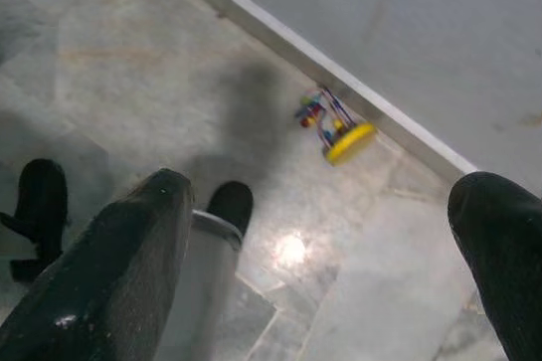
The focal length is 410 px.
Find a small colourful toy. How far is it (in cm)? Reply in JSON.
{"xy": [349, 136], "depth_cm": 57.3}
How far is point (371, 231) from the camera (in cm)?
65.5
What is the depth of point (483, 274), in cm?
8.6
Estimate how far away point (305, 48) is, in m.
0.576
